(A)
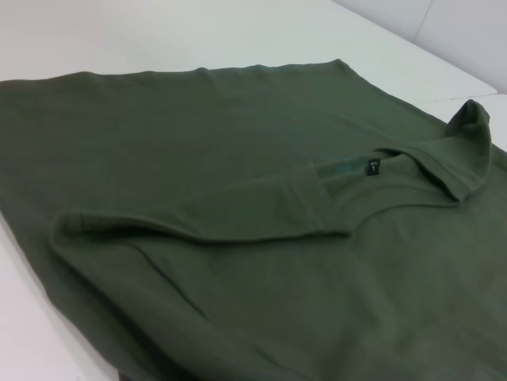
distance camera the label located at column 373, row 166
17.7 inches
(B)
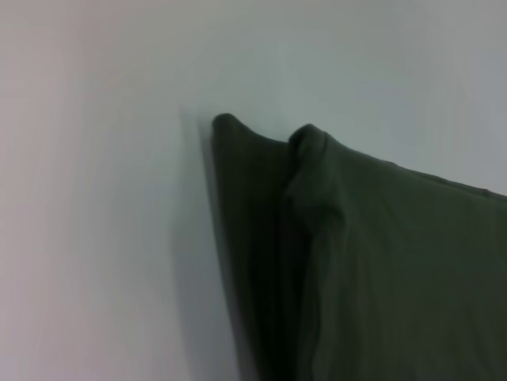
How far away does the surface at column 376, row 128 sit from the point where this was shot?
12.9 inches
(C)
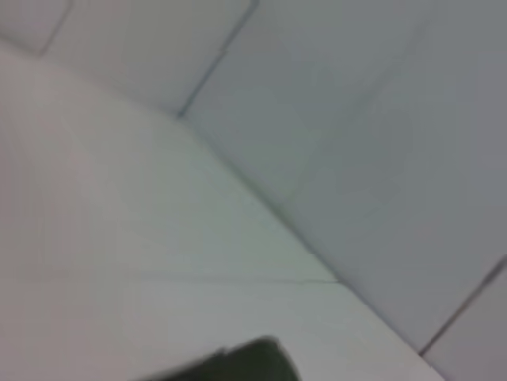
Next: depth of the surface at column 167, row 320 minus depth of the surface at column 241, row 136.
-23.4 inches
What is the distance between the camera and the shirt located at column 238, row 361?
18.9 inches
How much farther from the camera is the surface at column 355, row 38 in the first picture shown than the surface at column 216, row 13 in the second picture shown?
22.1 inches
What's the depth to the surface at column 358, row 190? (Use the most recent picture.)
35.6 inches
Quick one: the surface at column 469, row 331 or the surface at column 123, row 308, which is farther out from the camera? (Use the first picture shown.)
The surface at column 469, row 331
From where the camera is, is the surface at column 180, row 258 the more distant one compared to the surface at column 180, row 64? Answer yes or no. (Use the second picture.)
No
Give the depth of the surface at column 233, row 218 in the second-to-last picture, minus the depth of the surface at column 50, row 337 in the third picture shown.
-6.4 inches
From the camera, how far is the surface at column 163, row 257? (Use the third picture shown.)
23.0 inches
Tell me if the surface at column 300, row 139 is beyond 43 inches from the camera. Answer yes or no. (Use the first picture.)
No
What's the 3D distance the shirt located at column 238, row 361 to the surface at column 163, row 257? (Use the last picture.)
6.5 inches
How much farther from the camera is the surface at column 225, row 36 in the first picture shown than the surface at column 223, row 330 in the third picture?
5.1 inches
